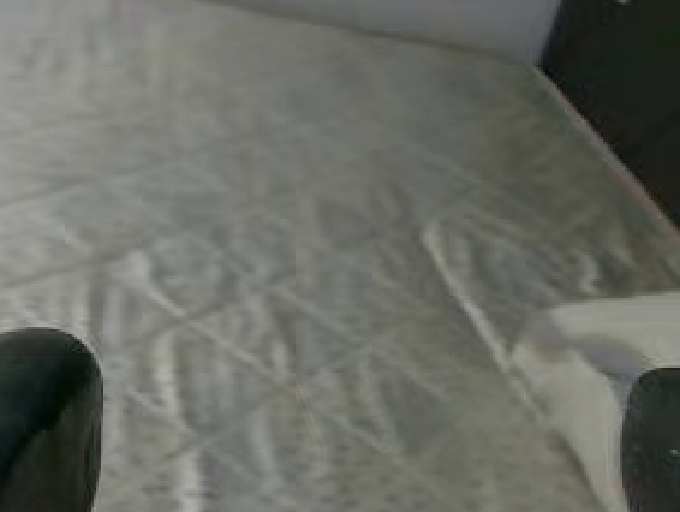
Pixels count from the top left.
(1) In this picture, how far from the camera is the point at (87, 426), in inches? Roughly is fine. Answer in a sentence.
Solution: The point at (87, 426) lies at roughly 4 in from the camera.
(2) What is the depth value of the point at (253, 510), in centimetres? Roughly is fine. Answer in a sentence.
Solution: The point at (253, 510) appears at a camera distance of 59 cm.
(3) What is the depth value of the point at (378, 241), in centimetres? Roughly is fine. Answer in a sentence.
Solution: In this image, the depth of the point at (378, 241) is roughly 91 cm.
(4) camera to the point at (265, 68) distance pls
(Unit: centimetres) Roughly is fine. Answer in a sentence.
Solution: The point at (265, 68) sits 118 cm from the camera.
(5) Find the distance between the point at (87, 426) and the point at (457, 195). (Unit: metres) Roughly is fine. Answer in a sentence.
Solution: A string stretched from the point at (87, 426) to the point at (457, 195) would measure 0.96 m.
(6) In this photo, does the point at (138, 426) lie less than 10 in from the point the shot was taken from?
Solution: no
